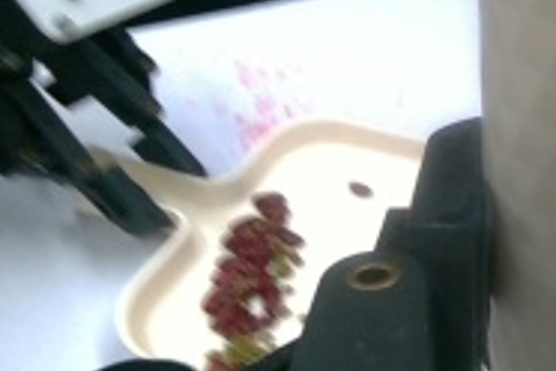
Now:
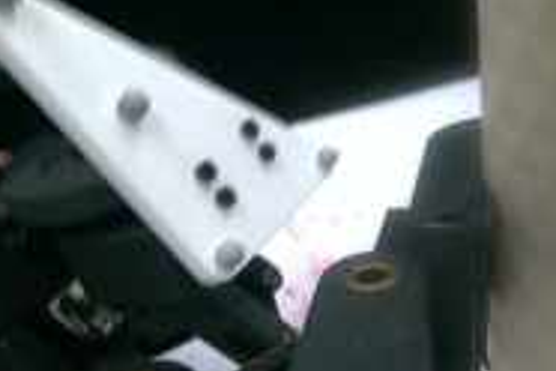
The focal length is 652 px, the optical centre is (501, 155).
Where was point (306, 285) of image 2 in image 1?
[254, 116]
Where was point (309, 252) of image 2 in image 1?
[258, 96]
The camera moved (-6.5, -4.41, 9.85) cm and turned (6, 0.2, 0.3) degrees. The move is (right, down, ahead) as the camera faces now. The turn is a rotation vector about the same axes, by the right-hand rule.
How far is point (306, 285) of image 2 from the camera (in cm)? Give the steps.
Same point in image 1: (254, 116)
Lens distortion: small
Corrected for the turn = (254, 116) rotated by (-6, -0.2, -0.3) degrees = (252, 186)
Disparity in y = 186 − 285 = -99 px
Pixels from centre = 186 − 155 = 31 px
Depth = (focal length × move down − pixels from centre × move ahead) / disparity = (652 × (-4.41) − 31 × 9.85) / (-99) = (-2875.32 − 305.35) / (-99) = -3180.67 / (-99) = 32.1 cm
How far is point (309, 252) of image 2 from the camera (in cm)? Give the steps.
Same point in image 1: (258, 96)
Lens distortion: small
Corrected for the turn = (258, 96) rotated by (-6, -0.2, -0.3) degrees = (256, 166)
Disparity in y = 166 − 252 = -86 px
Pixels from centre = 166 − 155 = 11 px
Depth = (focal length × move down − pixels from centre × move ahead) / disparity = (652 × (-4.41) − 11 × 9.85) / (-86) = (-2875.32 − 108.35) / (-86) = -2983.67 / (-86) = 34.7 cm
